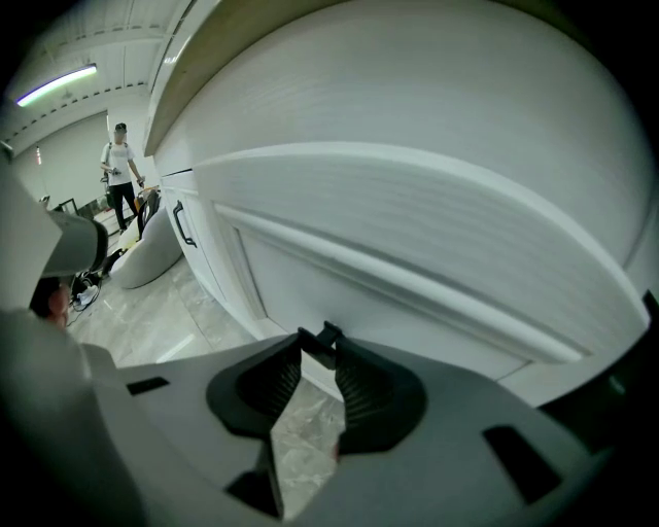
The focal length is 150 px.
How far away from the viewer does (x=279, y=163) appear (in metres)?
0.083

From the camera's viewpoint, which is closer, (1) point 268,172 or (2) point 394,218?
(2) point 394,218

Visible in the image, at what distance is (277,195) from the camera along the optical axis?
9.7cm

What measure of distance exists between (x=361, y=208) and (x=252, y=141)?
9.4cm

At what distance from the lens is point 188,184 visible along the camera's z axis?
20.2 cm

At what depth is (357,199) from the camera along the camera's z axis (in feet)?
0.223

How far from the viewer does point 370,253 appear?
0.078 meters

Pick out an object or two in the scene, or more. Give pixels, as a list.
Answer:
- person (122, 170)
- small dark handle (319, 339)

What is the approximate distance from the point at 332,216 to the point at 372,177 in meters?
0.030

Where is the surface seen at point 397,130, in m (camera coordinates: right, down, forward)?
(0.029, -0.052, 0.046)

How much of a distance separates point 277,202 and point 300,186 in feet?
0.081

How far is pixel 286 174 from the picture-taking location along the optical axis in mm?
84

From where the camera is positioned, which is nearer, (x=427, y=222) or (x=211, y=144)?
(x=427, y=222)

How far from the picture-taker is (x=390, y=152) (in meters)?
0.051

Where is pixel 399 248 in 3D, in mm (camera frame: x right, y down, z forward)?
(34, -7, 68)

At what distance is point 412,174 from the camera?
0.164 ft
